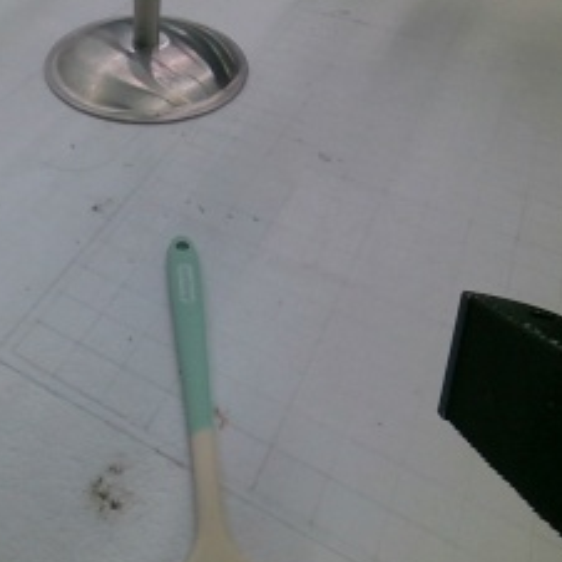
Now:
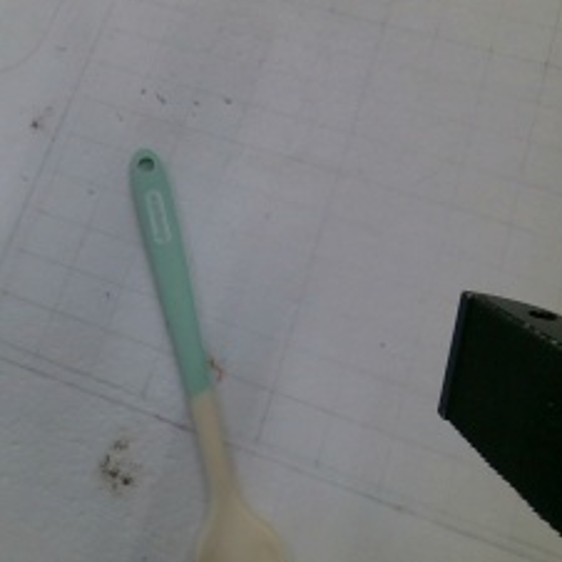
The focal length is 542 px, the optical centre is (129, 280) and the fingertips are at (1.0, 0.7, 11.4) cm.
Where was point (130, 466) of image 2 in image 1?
[121, 491]
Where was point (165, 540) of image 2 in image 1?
out of view
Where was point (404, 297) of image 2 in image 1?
[400, 386]
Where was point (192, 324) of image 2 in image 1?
[203, 374]
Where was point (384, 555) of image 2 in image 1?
out of view
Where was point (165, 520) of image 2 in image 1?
[146, 553]
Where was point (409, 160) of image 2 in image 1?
[404, 283]
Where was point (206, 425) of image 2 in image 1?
[203, 463]
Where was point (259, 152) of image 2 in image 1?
[278, 257]
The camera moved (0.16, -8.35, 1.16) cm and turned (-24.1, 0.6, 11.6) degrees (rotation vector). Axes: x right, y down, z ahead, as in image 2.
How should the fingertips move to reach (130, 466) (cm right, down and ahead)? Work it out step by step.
In image 1: (121, 491)
Lens distortion: small
Corrected for the turn = (121, 491) rotated by (24.1, -0.6, -11.6) degrees = (133, 253)
Parallax in y = 253 - 466 = -213 px
Pixels from centre = 253 - 280 = -27 px
Depth = (focal length * move down - pixels from centre * move ahead) / parallax = (542 * (-8.35) - (-27) * 1.16) / (-213) = (-4525.7 - (-31.32)) / (-213) = -4494.38 / (-213) = 21.1 cm
Right of the camera = (x - centre x) * depth / focal length = (130 - 129) * 21.1 / 542 = 0.0 cm
Down from the camera = (y - centre y) * depth / focal length = (466 - 280) * 21.1 / 542 = 7.2 cm
Offset = (right, down, depth) - fingertips = (0.0, 7.2, 21.1) - (1.0, 0.7, 11.4) = (-1.0, 6.5, 9.7) cm
Between the fingers? no
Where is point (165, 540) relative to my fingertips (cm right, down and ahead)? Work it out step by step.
In image 1: out of view, so can't triangulate
Depth ~ 20.4 cm
Right of the camera = (x - centre x) * depth / focal length = (165 - 129) * 20.4 / 542 = 1.4 cm
Down from the camera = (y - centre y) * depth / focal length = (540 - 280) * 20.4 / 542 = 9.8 cm
Offset = (right, down, depth) - fingertips = (1.4, 9.8, 20.4) - (1.0, 0.7, 11.4) = (0.4, 9.1, 9.0) cm
Between the fingers? no
